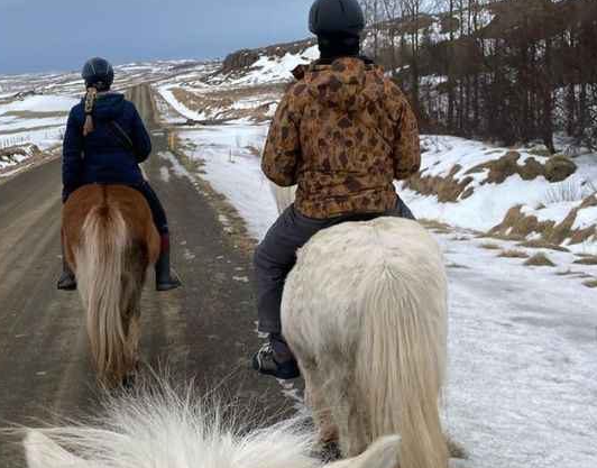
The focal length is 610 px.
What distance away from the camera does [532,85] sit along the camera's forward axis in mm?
24261

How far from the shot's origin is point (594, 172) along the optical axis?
62.5 ft

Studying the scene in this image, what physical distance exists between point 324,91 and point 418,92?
107 ft

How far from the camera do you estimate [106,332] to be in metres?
4.59

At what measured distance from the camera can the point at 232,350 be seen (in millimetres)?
5465

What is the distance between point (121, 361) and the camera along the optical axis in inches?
185

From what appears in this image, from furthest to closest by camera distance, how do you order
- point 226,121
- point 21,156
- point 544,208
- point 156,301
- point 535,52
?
point 226,121, point 21,156, point 535,52, point 544,208, point 156,301

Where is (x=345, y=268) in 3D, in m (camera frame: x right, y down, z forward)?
(0.19, 0.15, 2.62)

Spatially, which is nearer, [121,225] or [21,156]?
[121,225]

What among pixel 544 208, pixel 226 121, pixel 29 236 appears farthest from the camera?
pixel 226 121

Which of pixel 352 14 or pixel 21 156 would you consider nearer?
pixel 352 14

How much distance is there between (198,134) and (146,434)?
1622 inches

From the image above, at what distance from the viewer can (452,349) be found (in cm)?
535

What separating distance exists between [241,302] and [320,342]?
4.23 m

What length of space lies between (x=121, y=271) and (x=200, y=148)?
1079 inches

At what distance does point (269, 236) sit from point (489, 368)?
238cm

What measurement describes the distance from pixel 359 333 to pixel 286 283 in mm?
666

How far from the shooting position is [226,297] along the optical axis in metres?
7.11

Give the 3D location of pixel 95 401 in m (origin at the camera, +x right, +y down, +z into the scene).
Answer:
(-1.53, 1.26, 4.42)

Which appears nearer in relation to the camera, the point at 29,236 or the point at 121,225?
the point at 121,225

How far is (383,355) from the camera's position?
7.94ft

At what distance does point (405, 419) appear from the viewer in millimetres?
2394

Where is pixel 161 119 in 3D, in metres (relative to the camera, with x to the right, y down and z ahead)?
(-13.98, -11.58, 61.73)
